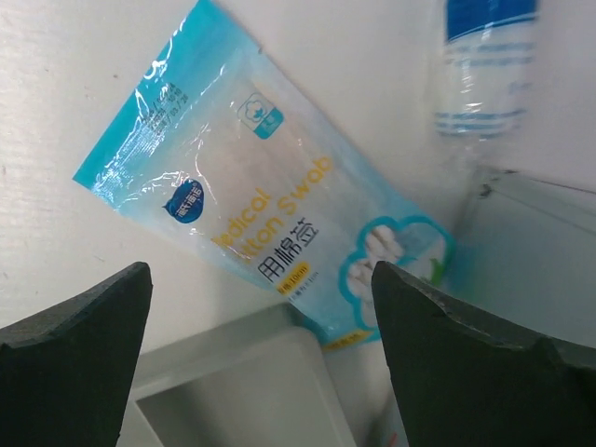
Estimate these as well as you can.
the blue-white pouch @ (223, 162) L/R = left
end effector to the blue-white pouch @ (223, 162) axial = 5 centimeters
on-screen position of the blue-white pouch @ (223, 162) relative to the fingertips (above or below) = above
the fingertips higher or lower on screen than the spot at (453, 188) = lower
